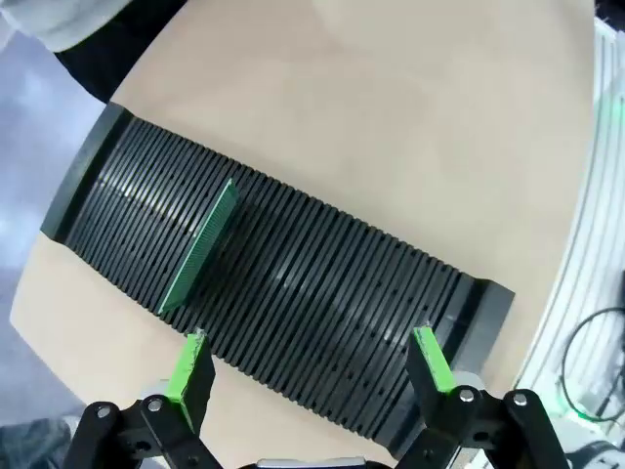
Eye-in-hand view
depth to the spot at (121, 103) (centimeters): 40.2
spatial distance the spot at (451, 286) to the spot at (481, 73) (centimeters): 26.6
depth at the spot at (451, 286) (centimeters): 30.1
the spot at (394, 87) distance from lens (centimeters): 37.0
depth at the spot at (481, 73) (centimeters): 36.4
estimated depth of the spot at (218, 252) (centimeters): 33.1
